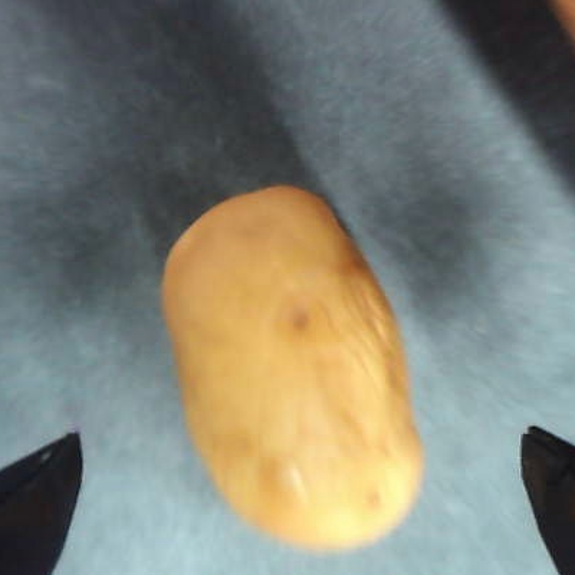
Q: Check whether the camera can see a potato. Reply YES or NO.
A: YES
